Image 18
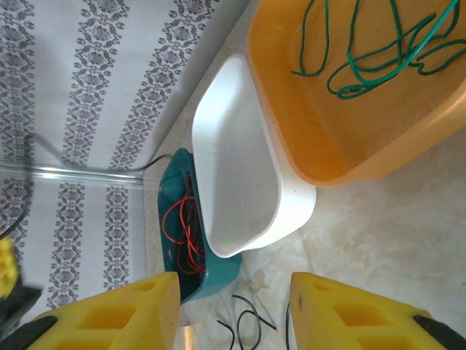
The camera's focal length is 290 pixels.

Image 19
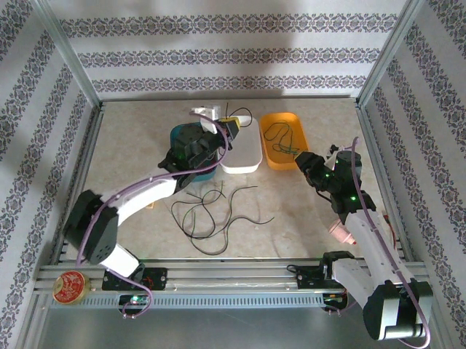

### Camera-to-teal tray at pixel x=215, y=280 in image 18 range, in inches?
Estimated at 15.3 inches.

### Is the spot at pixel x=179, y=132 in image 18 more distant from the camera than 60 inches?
no

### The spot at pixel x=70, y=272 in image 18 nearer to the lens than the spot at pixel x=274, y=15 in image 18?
no

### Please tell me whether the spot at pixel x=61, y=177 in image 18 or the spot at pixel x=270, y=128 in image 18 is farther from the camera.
The farther one is the spot at pixel x=61, y=177 in image 18.

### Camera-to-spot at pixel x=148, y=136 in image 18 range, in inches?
Estimated at 31.5 inches.

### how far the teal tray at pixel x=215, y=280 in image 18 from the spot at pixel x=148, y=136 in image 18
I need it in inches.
approx 20.9 inches

